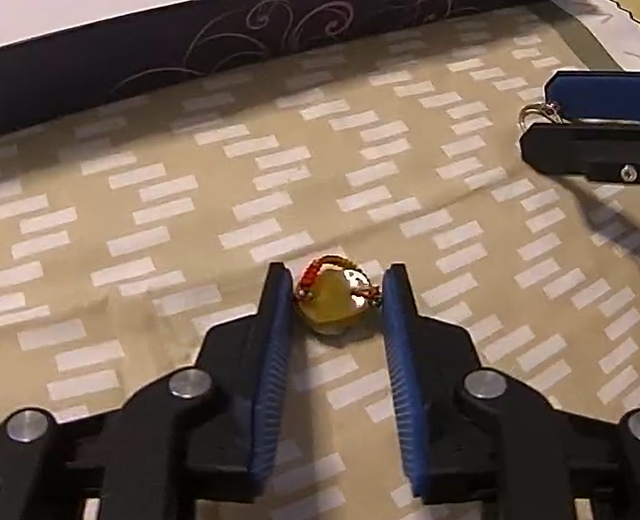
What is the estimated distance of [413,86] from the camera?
18.0cm

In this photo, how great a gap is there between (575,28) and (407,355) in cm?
20.4

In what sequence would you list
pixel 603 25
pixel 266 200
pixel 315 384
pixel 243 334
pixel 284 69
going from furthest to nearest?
pixel 603 25 → pixel 284 69 → pixel 266 200 → pixel 315 384 → pixel 243 334

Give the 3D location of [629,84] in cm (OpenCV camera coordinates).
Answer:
(10.8, -5.6, 15.8)

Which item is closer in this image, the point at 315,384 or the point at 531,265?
the point at 315,384

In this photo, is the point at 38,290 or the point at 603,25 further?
the point at 603,25

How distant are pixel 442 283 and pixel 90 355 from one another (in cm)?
9.2

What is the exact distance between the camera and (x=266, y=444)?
0.273 ft

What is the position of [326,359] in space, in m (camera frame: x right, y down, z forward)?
(0.001, 0.024, 0.129)

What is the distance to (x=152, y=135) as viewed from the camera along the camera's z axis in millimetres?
151

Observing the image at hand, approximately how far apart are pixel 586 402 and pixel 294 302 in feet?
0.276

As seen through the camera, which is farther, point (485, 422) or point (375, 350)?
point (375, 350)

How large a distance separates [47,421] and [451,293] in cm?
10.5

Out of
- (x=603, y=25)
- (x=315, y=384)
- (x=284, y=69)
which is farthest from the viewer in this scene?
(x=603, y=25)

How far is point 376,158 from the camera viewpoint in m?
0.162

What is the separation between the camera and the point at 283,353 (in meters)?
0.106

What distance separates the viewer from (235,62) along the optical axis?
0.167m

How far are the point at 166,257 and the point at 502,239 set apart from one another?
0.313 feet

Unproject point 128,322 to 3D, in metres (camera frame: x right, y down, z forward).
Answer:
(-0.045, 0.016, 0.123)

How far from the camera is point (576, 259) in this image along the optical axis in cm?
15.5

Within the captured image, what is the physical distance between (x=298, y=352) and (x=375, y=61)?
0.361 feet

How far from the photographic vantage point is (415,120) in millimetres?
172

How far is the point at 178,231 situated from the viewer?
13.9 cm
